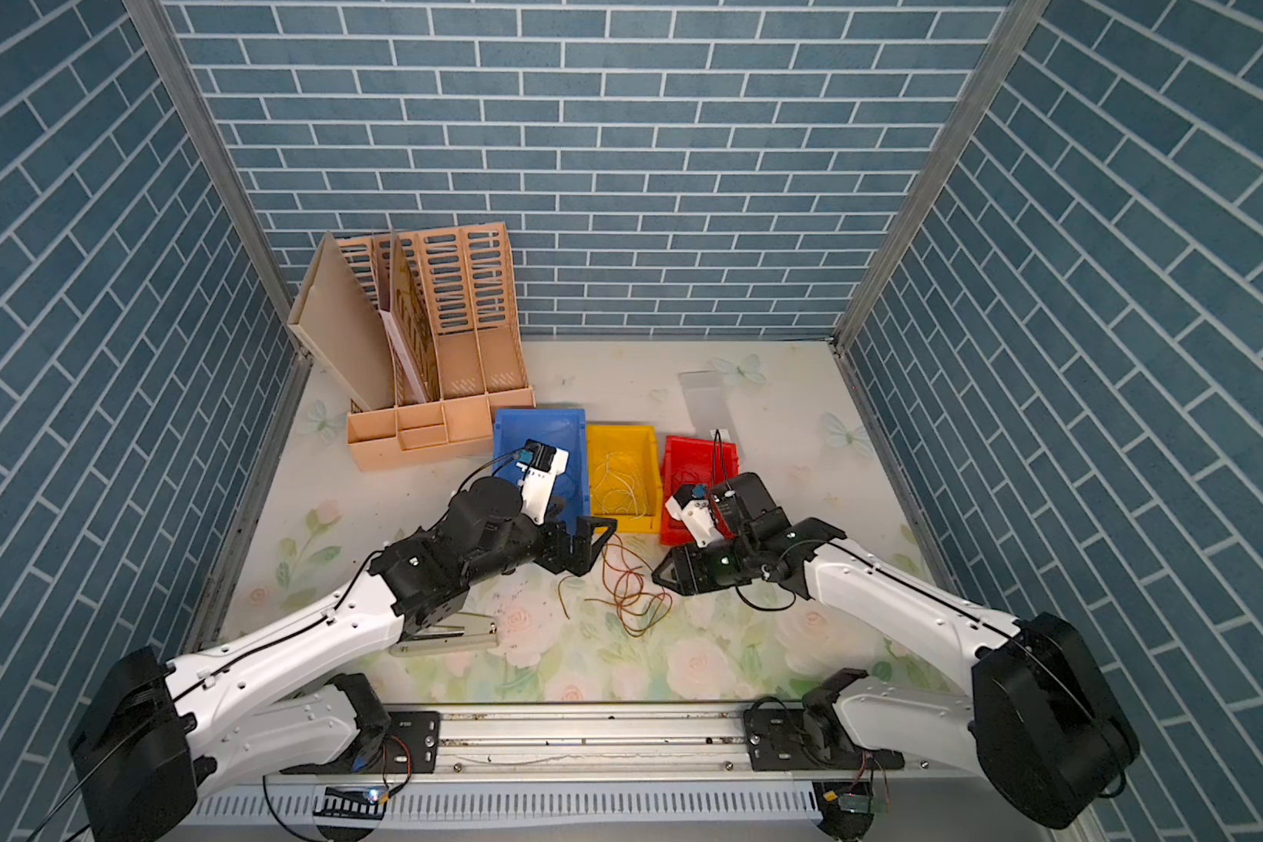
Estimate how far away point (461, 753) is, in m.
0.75
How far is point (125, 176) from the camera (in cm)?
74.8
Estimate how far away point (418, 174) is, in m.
0.98
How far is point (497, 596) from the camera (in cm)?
88.0
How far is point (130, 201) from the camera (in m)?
0.76
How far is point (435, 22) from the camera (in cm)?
80.0
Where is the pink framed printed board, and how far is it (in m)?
(404, 321), 0.906 m
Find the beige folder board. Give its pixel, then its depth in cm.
(334, 308), 99.0 cm
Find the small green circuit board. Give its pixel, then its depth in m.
(859, 803), 0.717 m
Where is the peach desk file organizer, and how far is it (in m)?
(461, 282), 1.119 m
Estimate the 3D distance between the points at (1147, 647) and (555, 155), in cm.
100.3
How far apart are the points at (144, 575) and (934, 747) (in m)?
0.95
